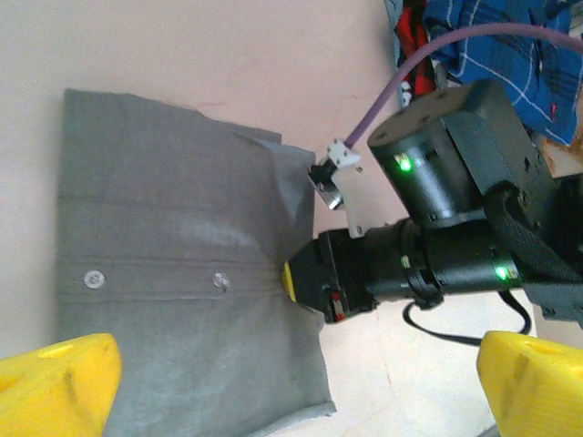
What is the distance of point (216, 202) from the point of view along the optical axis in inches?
12.51

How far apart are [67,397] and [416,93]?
0.503 metres

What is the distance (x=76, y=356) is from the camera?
7.8 cm

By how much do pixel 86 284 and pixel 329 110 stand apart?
12.31 inches

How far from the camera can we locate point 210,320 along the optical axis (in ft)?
0.975

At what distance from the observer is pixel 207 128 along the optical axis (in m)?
0.322

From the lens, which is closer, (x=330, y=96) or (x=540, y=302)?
(x=540, y=302)

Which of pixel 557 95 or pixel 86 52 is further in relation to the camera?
pixel 557 95

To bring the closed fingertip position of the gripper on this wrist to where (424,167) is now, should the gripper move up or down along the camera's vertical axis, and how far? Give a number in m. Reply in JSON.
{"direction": "up", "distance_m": 0.061}

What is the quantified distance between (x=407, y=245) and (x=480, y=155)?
0.276ft

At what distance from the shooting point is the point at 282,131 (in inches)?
15.01

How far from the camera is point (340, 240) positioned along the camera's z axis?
26.2cm

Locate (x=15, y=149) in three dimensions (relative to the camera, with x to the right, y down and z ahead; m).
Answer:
(-0.189, -0.047, 0.242)

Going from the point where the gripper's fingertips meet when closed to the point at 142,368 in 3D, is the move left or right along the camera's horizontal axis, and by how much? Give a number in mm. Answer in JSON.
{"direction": "left", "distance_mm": 112}

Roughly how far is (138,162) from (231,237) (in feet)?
0.325

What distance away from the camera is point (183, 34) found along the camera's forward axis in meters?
0.329

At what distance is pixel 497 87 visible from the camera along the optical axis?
0.176 metres

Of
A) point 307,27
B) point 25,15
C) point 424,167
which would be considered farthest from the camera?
point 307,27

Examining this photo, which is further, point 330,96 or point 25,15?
point 330,96

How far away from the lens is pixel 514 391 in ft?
0.263

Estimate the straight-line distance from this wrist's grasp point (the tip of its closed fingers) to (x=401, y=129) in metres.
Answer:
0.140

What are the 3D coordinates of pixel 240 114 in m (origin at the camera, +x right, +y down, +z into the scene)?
(-0.051, -0.102, 0.353)

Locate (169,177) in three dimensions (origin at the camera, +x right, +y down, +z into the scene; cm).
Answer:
(-10.2, -3.3, 29.8)

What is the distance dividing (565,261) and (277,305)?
8.99 inches

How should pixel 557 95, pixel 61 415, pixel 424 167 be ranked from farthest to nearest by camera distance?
pixel 557 95 > pixel 424 167 > pixel 61 415

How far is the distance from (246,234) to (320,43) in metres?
0.263

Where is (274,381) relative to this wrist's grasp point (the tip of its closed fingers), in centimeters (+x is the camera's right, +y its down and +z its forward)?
(-1.7, 11.4, 23.0)
